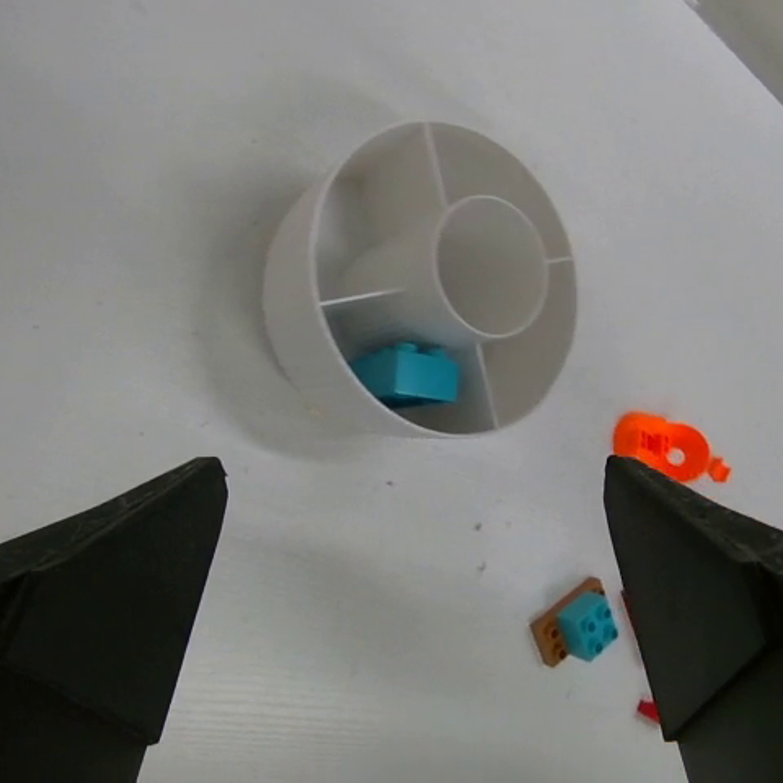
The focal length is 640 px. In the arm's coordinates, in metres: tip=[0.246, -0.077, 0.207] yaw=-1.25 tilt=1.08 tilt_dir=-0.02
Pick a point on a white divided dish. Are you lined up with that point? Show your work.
White divided dish: pixel (428, 240)
Spot straight below the gripper: (211, 465)
Error right in the image ~ 0.059 m
Error up in the image ~ 0.092 m
Image right, in the arm's axes = (cos(yaw), sin(yaw)) = (cos(-1.25), sin(-1.25)) = (0.315, -0.949)
Image up, in the arm's axes = (-sin(yaw), cos(yaw)) = (0.949, 0.315)
Move = error right * image right + error up * image up = 0.059 * (0.315, -0.949) + 0.092 * (0.949, 0.315) = (0.106, -0.027) m
New position = tip + move = (0.246, -0.077) + (0.106, -0.027) = (0.352, -0.104) m
Distance to move = sqrt(0.106**2 + (-0.027)**2) = 0.109 m
Lined up (within 0.02 m)? 0.109 >= 0.02, so no
